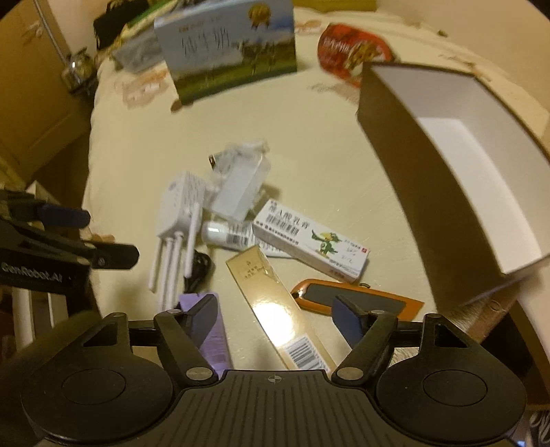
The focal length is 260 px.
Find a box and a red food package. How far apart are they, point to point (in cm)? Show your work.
Box: at (319, 247), depth: about 26.3 cm
Red food package: at (344, 47), depth: about 42.1 cm
Difference in the image plane: about 42.7 cm
Depth difference = 42.1 - 26.3 = 15.8 cm
Total distance = sqrt(difference in the image plane^2 + depth difference^2) = sqrt(42.7^2 + 15.8^2) = 45.5 cm
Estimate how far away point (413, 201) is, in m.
0.27
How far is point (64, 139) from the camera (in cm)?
135.4
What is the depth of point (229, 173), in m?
0.30
